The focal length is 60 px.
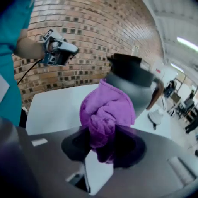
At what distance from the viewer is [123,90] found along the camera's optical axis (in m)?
0.098

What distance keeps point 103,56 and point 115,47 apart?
0.231 metres

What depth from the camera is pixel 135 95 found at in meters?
0.094

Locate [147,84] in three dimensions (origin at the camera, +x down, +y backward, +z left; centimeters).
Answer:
(-2.8, -9.4, -9.8)

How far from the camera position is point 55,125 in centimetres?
17.2

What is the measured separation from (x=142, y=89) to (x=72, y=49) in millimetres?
252

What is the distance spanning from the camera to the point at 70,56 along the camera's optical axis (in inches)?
7.99

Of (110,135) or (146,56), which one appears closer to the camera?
(110,135)

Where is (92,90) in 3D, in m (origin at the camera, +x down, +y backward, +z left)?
(-0.054, -0.378, 0.044)

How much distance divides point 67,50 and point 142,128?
1.448 feet

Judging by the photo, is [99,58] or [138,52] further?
[138,52]

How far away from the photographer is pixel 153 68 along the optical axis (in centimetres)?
96.4

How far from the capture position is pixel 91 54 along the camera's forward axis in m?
0.554

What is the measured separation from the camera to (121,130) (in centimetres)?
7.1

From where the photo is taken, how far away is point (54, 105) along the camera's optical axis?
23.5cm

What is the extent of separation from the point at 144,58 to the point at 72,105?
185.1 cm

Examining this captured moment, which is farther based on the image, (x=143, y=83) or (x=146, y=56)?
(x=146, y=56)
